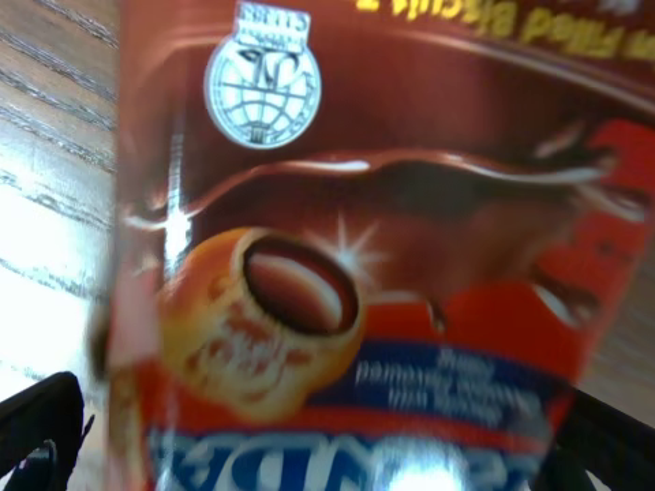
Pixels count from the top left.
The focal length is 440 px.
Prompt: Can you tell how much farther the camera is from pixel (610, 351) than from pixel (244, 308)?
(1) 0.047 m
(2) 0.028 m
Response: 1

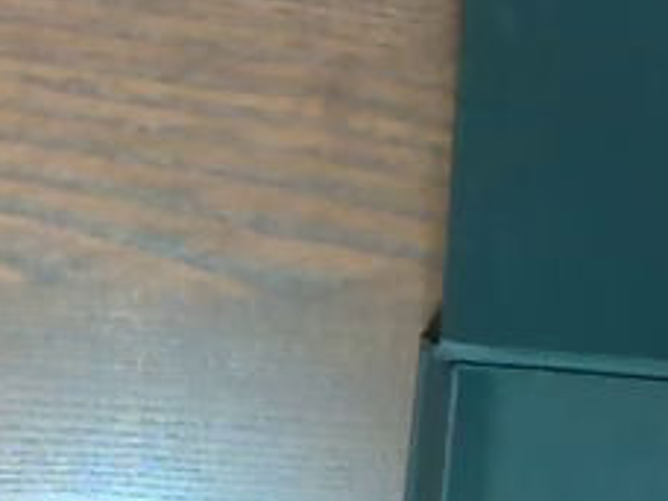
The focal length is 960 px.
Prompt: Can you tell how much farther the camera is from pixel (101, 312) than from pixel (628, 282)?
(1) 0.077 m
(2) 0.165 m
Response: 1

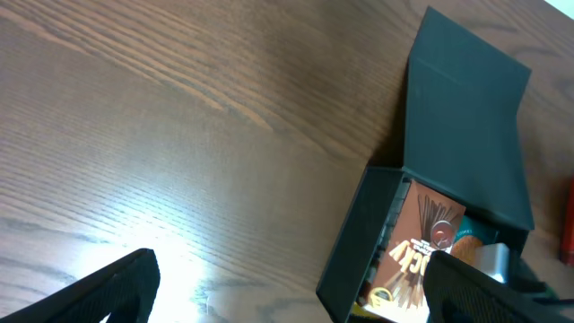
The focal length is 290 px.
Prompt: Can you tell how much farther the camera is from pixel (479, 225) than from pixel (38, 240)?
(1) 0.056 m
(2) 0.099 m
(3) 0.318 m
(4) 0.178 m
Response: 1

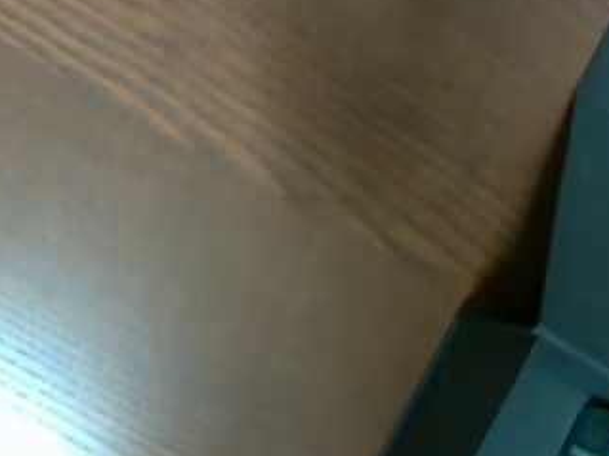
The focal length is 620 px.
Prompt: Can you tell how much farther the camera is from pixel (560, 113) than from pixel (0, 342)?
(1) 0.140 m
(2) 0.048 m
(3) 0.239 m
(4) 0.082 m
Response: 4

